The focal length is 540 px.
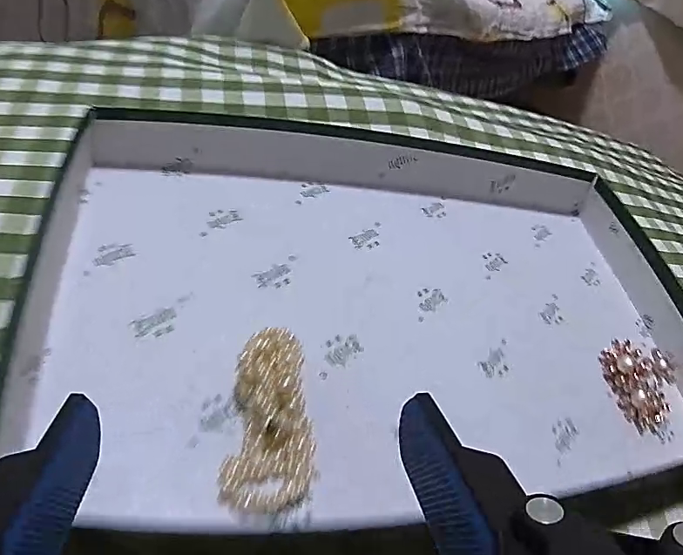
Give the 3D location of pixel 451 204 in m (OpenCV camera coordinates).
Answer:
(0.069, -0.045, 0.328)

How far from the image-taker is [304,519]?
16.8cm

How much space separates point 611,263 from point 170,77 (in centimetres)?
33.6

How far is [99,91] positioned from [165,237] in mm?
159

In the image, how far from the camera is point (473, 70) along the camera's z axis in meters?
0.884

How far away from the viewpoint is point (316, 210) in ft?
0.941

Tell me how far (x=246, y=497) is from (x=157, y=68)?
321 millimetres

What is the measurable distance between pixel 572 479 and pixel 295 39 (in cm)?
44.6

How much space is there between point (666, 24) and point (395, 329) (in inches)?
66.88

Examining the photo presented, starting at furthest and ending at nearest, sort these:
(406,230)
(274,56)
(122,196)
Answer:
(274,56)
(406,230)
(122,196)

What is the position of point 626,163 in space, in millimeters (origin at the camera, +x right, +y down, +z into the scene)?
(298, -113, 490)

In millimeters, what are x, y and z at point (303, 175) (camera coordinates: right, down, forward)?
(-21, -58, 301)

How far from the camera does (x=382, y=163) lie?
30.9cm

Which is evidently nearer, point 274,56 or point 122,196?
point 122,196

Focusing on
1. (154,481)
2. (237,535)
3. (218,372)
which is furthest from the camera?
(218,372)

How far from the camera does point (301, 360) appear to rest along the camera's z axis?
8.45 inches

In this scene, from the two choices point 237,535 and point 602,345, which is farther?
point 602,345

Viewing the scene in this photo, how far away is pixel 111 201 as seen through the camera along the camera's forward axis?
251 millimetres

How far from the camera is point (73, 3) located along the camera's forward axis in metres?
0.606

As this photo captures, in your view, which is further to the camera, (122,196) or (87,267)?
(122,196)

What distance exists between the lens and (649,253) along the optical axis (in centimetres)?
30.1

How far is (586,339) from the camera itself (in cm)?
27.4

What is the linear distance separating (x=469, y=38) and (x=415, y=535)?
804mm
